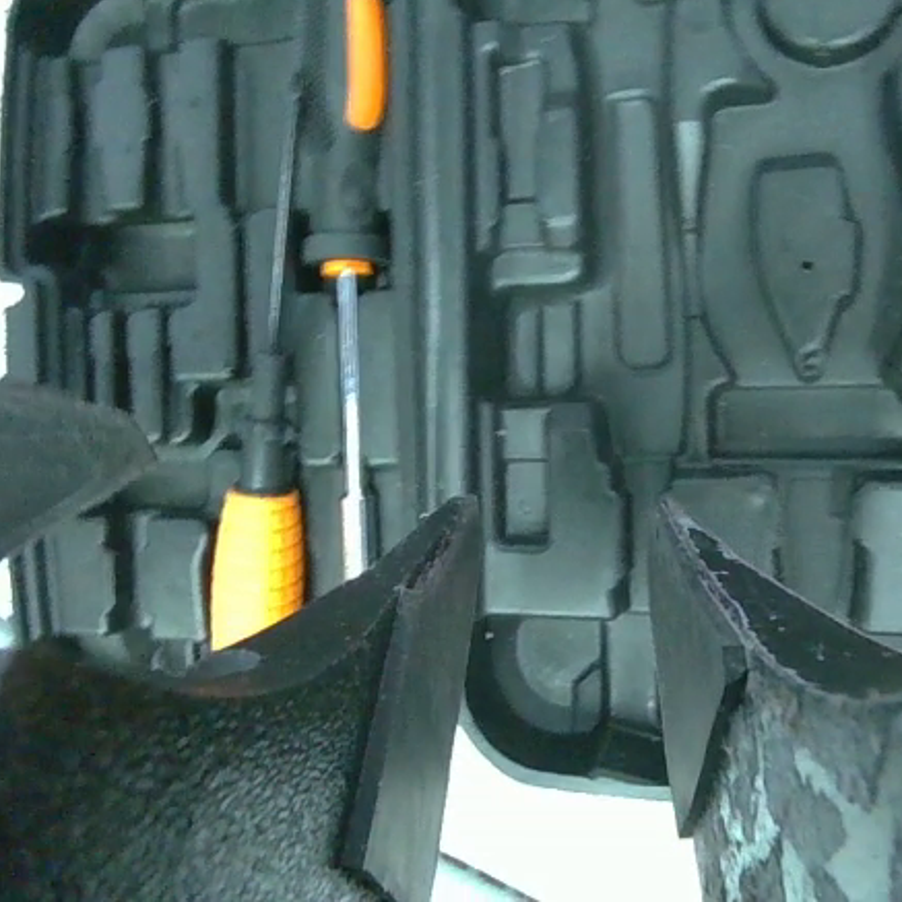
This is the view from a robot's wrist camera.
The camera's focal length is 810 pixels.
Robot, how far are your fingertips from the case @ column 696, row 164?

That's about 11.9cm.

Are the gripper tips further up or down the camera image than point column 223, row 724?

The gripper tips are further up in the camera image.

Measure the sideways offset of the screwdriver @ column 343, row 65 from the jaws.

6.2cm to the left, roughly.

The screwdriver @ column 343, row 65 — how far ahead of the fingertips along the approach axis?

Roughly 13.8cm ahead of the tips.

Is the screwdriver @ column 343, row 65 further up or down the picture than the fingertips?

The screwdriver @ column 343, row 65 is further up in the picture.

